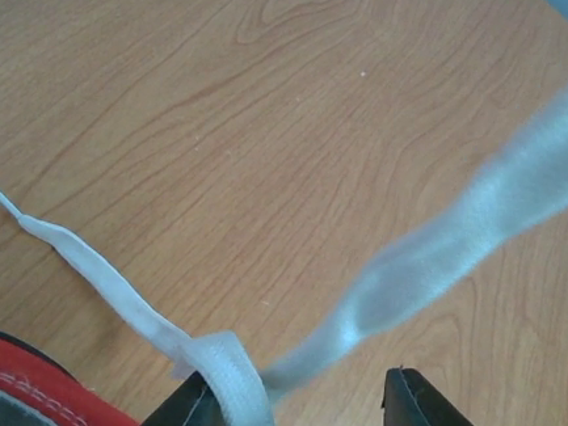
<question>What's the camera's distance to point (x=162, y=114)?</question>
<answer>9.6 inches</answer>
<question>Could you estimate how far point (x=200, y=66) is from the camera?</question>
<answer>10.5 inches</answer>
<question>How far is point (x=62, y=174) from where the picture was taken?</question>
<answer>8.3 inches</answer>
<question>How far away does point (x=164, y=146) sit from the point where this was shot?</question>
<answer>9.3 inches</answer>
<question>What is the true 3D distance from point (x=62, y=174) to point (x=37, y=17)?</question>
<answer>3.2 inches</answer>
<question>From the camera's point of view, is point (x=37, y=17) more than 20 inches away? Write 1 for yes and 0 for no.</question>
<answer>0</answer>
<question>What's the camera depth reading for point (x=60, y=181)?</question>
<answer>8.2 inches</answer>
